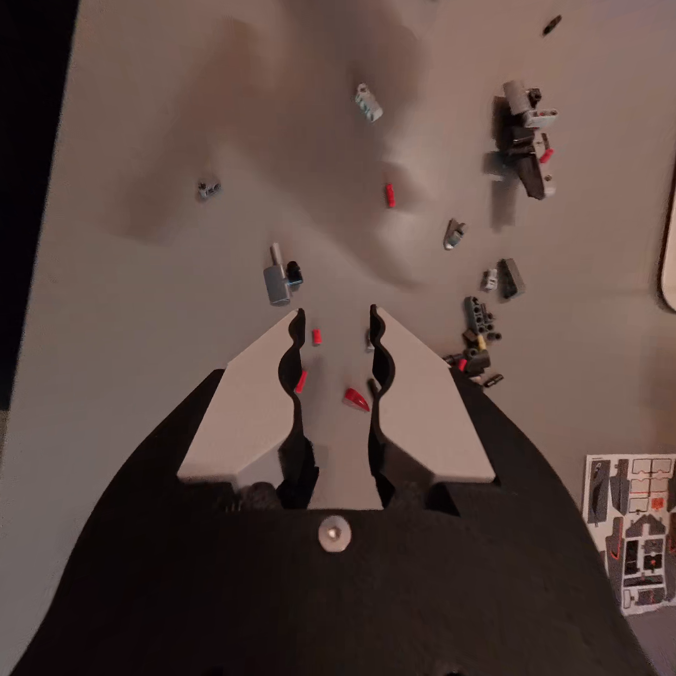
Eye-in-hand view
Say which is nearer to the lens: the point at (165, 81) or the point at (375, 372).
the point at (375, 372)
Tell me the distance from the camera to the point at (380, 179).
21.2cm
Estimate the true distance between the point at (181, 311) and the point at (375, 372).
14.1cm
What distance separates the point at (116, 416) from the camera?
17.7cm
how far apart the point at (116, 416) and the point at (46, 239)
11.4cm
